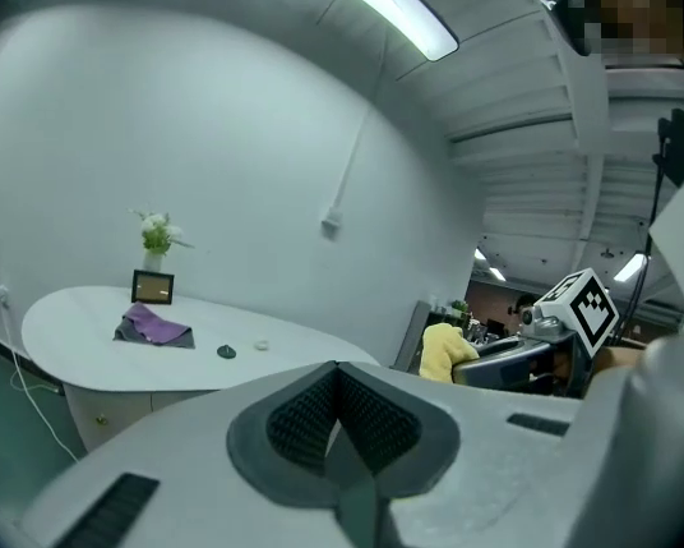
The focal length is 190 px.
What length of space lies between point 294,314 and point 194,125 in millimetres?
1052

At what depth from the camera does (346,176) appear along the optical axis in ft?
3.352

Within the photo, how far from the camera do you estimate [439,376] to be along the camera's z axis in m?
0.167

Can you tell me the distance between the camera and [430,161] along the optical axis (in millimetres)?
1377

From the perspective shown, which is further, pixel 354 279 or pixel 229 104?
pixel 354 279

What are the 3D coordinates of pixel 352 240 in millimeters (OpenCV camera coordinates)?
(65, -197, 1125)

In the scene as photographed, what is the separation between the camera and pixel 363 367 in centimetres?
10.0

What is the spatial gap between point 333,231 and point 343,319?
0.551 meters

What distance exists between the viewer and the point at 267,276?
902 millimetres

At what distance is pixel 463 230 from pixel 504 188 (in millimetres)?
832

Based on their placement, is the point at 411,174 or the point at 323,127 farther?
the point at 411,174

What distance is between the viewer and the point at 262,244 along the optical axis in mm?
862

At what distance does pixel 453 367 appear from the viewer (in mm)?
172

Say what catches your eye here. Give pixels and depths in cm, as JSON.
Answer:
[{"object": "cloth", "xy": [440, 353], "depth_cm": 17.6}]

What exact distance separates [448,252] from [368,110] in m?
1.386

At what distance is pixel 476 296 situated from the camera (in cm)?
464.0

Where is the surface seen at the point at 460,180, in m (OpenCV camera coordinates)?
(1.192, -0.926, 1.656)

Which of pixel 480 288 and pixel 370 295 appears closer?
pixel 370 295
